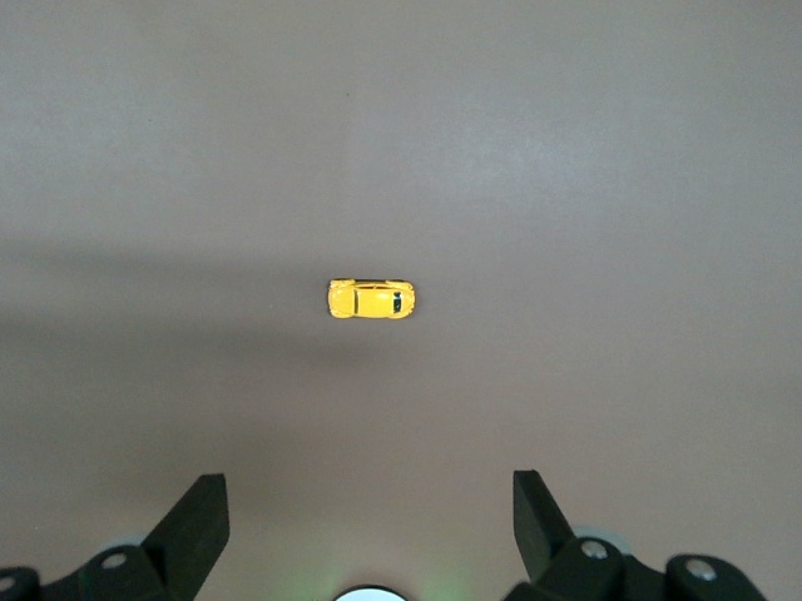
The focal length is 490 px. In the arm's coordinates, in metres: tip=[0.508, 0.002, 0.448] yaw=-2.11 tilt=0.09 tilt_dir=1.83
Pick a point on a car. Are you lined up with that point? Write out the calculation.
Car: pixel (374, 299)
Where the gripper would land: (414, 284)
Gap right in the image ≈ -0.048 m
Gap up in the image ≈ -0.012 m
Image right, in the arm's axes = (cos(yaw), sin(yaw)) = (cos(-2.11), sin(-2.11)) = (-0.513, -0.858)
Image up, in the arm's axes = (-sin(yaw), cos(yaw)) = (0.858, -0.513)
Move = gap right * image right + gap up * image up = -0.048 * (-0.513, -0.858) + (-0.012) * (0.858, -0.513) = (0.014, 0.047) m
New position = tip + move = (0.508, 0.002) + (0.014, 0.047) = (0.522, 0.049) m
Length of the move = sqrt(0.014^2 + 0.047^2) = 0.049 m
Lined up (within 0.02 m)? 0.049 >= 0.02, so no
